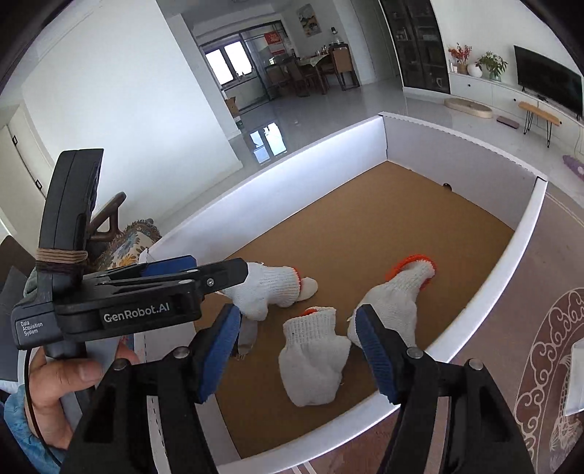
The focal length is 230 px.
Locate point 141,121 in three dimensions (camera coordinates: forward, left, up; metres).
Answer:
(1.339, 1.306, 1.085)

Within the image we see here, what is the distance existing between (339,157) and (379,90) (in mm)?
3582

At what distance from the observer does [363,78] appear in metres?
3.105

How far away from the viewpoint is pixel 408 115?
1.792 meters

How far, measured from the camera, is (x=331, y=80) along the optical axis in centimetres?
323.0

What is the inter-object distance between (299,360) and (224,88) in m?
5.401

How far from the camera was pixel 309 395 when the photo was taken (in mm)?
156

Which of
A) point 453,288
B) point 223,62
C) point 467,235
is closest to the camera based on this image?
point 453,288

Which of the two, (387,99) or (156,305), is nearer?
(156,305)

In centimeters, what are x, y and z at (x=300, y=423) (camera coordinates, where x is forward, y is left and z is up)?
(16.2, -0.5, -16.1)

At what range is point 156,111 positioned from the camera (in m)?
1.371

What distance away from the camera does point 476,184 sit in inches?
9.09

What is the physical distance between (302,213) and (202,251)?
0.172 meters

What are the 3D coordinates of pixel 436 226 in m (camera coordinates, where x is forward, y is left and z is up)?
(0.255, -0.187, 0.031)

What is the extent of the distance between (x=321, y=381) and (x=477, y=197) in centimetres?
31.4

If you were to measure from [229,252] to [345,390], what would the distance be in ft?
0.873

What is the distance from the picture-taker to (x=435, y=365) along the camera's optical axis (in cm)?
6.2

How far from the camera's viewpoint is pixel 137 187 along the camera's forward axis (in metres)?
1.646

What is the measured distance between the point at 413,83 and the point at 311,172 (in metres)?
3.242

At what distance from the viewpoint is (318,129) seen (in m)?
2.149

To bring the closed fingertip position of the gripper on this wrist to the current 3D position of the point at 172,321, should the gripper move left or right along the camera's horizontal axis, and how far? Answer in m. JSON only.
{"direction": "left", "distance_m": 0.068}

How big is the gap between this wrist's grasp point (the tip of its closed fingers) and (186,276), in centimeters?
7.3

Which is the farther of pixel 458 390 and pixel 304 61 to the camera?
pixel 304 61

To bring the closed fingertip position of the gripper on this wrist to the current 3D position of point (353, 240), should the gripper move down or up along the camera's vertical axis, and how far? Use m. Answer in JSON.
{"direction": "up", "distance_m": 0.048}

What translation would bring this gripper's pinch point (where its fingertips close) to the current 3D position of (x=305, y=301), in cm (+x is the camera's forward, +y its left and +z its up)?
(12.6, -1.1, -2.3)

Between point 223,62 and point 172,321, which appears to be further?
point 223,62

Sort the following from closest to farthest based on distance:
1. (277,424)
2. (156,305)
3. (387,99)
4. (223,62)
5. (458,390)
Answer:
(458,390)
(156,305)
(277,424)
(387,99)
(223,62)
